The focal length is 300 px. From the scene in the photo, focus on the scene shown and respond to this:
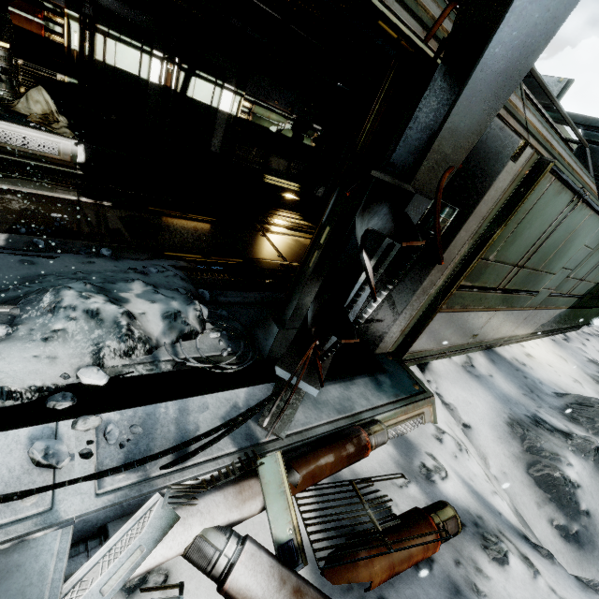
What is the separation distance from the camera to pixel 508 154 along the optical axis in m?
2.66

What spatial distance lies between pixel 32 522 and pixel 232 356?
1702 mm

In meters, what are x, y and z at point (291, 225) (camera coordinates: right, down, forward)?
(-0.23, -2.12, 8.52)

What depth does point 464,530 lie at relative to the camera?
8.32ft

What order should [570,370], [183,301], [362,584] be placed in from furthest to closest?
[570,370] → [183,301] → [362,584]

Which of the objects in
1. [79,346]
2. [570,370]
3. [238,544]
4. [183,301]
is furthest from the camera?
[570,370]

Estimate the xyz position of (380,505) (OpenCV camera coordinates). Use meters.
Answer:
(0.68, 1.73, 2.50)

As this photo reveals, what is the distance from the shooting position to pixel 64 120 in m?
6.63

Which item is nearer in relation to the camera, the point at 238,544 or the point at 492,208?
the point at 238,544

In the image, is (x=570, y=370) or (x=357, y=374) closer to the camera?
(x=357, y=374)

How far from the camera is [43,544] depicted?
1.43 metres

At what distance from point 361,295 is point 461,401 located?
357cm

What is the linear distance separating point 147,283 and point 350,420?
8.69 ft

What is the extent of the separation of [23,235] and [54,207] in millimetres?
1108

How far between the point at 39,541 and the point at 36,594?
217 mm

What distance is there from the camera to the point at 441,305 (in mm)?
3697

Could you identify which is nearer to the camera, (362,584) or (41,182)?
(362,584)

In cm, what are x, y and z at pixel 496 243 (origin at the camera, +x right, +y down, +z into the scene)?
(217, -61, 330)

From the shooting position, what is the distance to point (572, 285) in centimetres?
615

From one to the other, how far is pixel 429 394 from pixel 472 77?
3.50 m

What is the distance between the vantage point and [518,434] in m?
4.21

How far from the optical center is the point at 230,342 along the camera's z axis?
10.2ft

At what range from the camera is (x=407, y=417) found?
3369 mm
